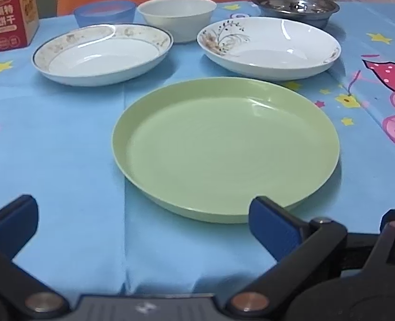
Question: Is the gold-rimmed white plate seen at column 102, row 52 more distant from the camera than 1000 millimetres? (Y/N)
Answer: N

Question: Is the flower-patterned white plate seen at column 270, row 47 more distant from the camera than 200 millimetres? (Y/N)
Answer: Y

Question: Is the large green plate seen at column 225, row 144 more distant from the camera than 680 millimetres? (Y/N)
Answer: N

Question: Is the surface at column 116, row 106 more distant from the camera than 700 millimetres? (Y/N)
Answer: N

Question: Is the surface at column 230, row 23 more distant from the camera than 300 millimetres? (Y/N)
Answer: Y

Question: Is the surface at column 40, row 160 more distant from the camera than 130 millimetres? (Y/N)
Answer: Y

